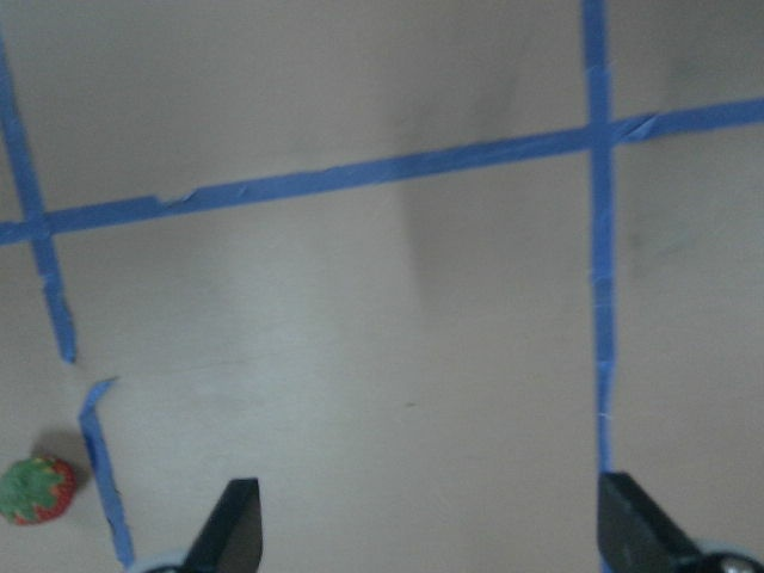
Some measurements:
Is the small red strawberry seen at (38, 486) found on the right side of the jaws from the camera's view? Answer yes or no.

no

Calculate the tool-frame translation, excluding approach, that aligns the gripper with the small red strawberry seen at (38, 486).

left by 163 mm, down by 37 mm

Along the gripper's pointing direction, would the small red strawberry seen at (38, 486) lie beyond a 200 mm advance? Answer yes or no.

no

